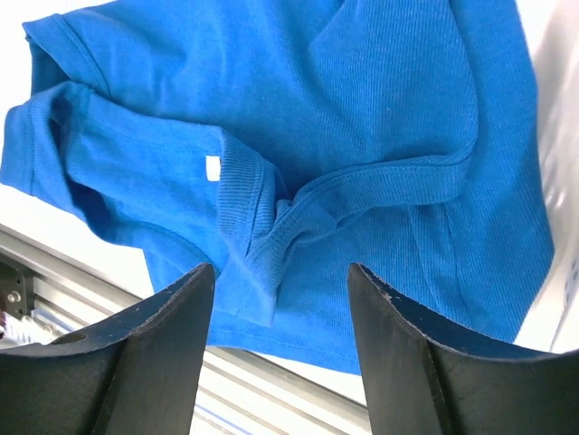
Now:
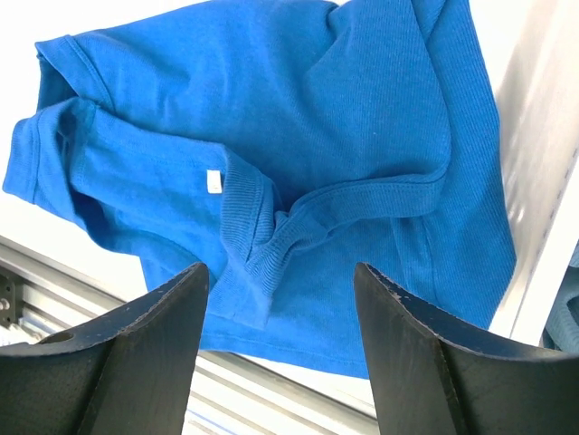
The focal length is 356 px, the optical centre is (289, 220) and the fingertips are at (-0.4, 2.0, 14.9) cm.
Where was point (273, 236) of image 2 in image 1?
[273, 228]
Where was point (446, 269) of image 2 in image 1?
[471, 262]
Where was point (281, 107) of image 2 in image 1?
[284, 83]
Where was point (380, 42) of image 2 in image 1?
[394, 1]
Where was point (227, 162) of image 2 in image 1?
[223, 147]
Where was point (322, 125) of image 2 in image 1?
[329, 102]
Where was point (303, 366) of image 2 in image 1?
[314, 364]
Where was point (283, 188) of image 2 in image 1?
[288, 173]
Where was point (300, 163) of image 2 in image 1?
[306, 146]
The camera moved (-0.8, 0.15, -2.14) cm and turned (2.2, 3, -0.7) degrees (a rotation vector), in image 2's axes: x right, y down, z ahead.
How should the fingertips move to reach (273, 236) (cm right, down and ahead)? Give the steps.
In image 1: (273, 228)
Lens distortion: small
With the camera's turn undone = (273, 228) rotated by (-2.2, -3, 0.7) degrees = (254, 241)
Parallax in x = 254 - 273 = -19 px
Pixels from centre = 254 - 289 = -35 px
Depth = (focal length * move right - pixels from centre * move ahead) / parallax = (356 * (-0.8) - (-35) * (-2.14)) / (-19) = (-284.8 - 74.9) / (-19) = -359.7 / (-19) = 18.9 cm
Right of the camera = (x - centre x) * depth / focal length = (273 - 289) * 18.9 / 356 = -0.8 cm
Down from the camera = (y - centre y) * depth / focal length = (236 - 220) * 18.9 / 356 = 0.8 cm
Offset = (right, down, depth) - fingertips = (-0.8, 0.8, 18.9) - (-0.4, 2.0, 14.9) = (-0.4, -1.2, 4.0) cm
Would the fingertips close on that exact spot? no
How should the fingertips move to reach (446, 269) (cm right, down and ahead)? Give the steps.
In image 1: (471, 262)
Lens distortion: small
With the camera's turn undone = (471, 262) rotated by (-2.2, -3, 0.7) degrees = (448, 277)
Parallax in y = 277 - 269 = 8 px, too small to triangulate
Estimated depth ~ 22.4 cm
Right of the camera = (x - centre x) * depth / focal length = (446 - 289) * 22.4 / 356 = 9.9 cm
Down from the camera = (y - centre y) * depth / focal length = (269 - 220) * 22.4 / 356 = 3.1 cm
Offset = (right, down, depth) - fingertips = (9.9, 3.1, 22.4) - (-0.4, 2.0, 14.9) = (10.3, 1.1, 7.5) cm
Would the fingertips close on that exact spot? no
